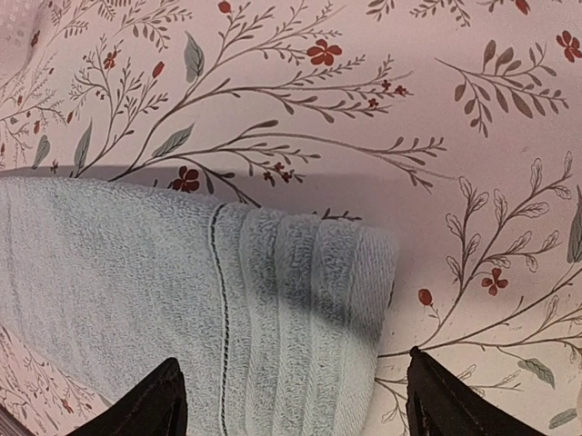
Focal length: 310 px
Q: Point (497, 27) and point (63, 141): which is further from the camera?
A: Point (63, 141).
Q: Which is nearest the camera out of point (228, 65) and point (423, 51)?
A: Point (423, 51).
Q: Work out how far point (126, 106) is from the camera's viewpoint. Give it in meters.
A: 0.156 m.
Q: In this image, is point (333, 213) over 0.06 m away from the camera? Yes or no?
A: Yes.
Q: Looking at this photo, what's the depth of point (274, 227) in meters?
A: 0.121 m.
